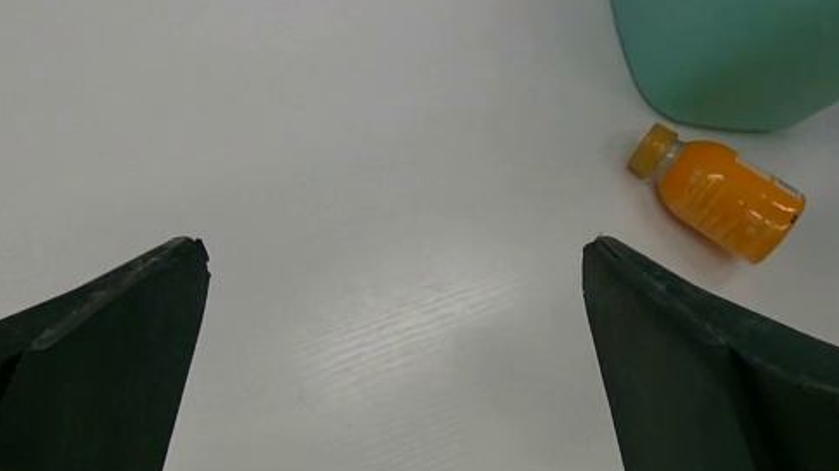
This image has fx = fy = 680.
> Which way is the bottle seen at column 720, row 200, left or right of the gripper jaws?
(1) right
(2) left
(1)
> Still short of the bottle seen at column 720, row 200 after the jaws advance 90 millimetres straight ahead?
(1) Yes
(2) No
(1)
